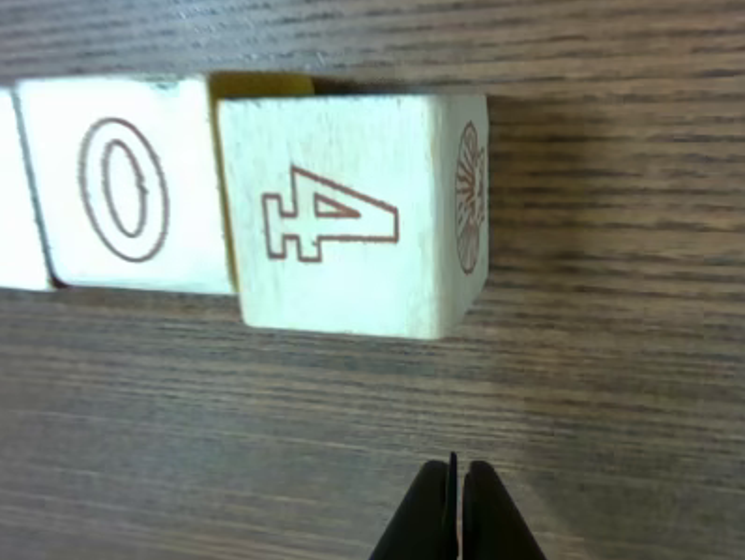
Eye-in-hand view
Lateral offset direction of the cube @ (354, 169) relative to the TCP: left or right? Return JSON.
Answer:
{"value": "left"}
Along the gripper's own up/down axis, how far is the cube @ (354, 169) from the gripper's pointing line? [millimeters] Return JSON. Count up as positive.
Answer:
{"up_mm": 51}
